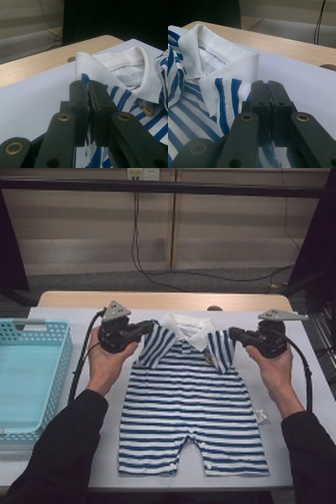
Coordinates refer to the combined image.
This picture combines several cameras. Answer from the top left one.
Looking at this photo, what's the depth of the collar at x=133, y=63?
Answer:
20.6cm
Need the closer of point x=131, y=122 and point x=116, y=30 to the camera.
Answer:
Point x=131, y=122
Let me know the depth of point x=121, y=127.
Answer:
6.7cm
What's the camera's distance to point x=39, y=56?
Answer:
38.6cm
